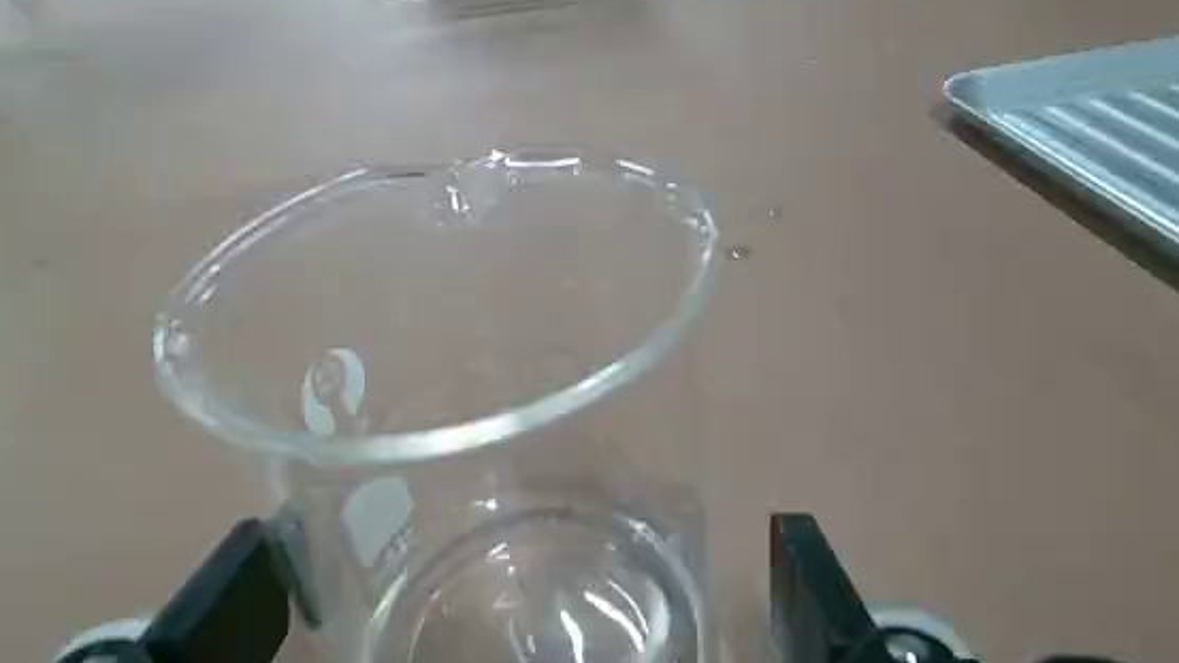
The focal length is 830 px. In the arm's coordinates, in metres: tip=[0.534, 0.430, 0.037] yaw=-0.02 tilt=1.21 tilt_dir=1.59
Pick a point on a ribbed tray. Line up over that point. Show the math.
Ribbed tray: pixel (1148, 124)
Spot straight below the gripper: (557, 624)
Offset right in the picture ≈ 0.241 m
Offset up in the picture ≈ 0.205 m
Picture right, in the arm's axes = (cos(yaw), sin(yaw)) = (cos(-0.02), sin(-0.02)) = (1.000, -0.020)
Picture up, in the arm's axes = (-sin(yaw), cos(yaw)) = (0.020, 1.000)
Move = offset right * picture right + offset up * picture up = 0.241 * (1.000, -0.020) + 0.205 * (0.020, 1.000) = (0.245, 0.200) m
Target = tip + move = (0.534, 0.430) + (0.245, 0.200) = (0.779, 0.630) m
Distance to move = sqrt(0.245^2 + 0.200^2) = 0.316 m
Already lined up (within 0.02 m)? 0.316 >= 0.02, so no
